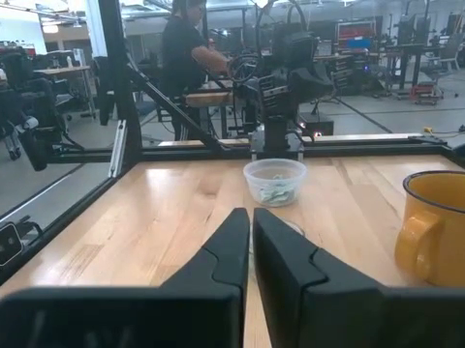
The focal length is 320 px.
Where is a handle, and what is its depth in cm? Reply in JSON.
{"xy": [415, 246], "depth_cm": 29.0}
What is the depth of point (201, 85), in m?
2.172
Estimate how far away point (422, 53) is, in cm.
432.1
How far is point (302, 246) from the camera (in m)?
0.076
